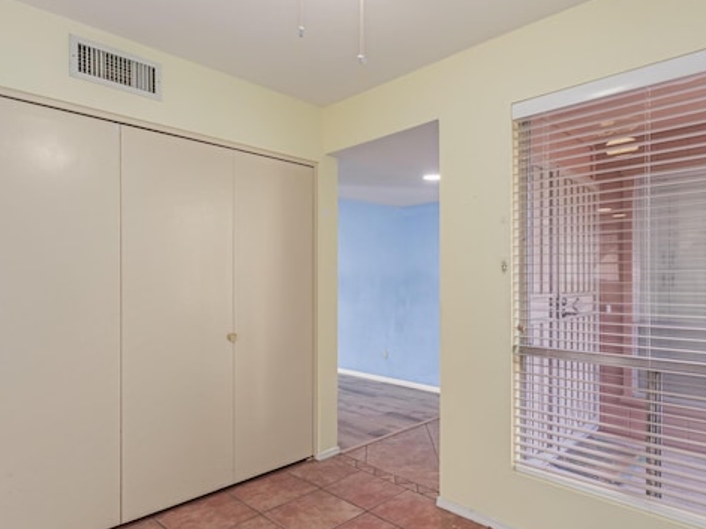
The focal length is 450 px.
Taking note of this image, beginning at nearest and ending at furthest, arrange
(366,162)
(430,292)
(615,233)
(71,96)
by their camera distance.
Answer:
(615,233) → (71,96) → (366,162) → (430,292)

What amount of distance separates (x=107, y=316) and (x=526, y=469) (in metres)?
2.25

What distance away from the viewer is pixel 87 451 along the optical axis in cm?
230

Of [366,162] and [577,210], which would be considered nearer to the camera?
[577,210]

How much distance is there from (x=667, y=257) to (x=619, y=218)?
27 centimetres

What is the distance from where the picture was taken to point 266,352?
3.01 metres

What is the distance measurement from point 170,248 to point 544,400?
2173 millimetres

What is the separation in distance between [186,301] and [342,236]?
403 centimetres

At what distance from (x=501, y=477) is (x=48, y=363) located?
7.42 feet

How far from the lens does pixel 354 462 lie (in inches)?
124

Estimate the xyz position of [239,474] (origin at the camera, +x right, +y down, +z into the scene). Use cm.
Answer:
(-71, 133, 284)

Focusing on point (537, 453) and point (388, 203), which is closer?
point (537, 453)

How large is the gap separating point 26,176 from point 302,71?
1510 millimetres

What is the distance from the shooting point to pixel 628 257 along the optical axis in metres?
1.86

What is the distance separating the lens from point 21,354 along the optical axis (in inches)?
84.8

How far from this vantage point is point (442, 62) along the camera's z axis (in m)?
2.54

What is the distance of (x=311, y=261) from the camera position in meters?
3.28

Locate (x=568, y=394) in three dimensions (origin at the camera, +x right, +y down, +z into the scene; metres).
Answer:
(1.08, 0.65, 2.12)

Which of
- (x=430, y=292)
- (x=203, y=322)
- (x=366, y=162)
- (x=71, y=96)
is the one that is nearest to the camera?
(x=71, y=96)

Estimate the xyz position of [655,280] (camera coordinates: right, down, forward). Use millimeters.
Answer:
(1275, 70, 1775)

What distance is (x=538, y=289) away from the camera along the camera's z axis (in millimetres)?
2185

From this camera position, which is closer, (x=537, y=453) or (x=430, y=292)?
(x=537, y=453)

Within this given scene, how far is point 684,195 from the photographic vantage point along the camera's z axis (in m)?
1.71
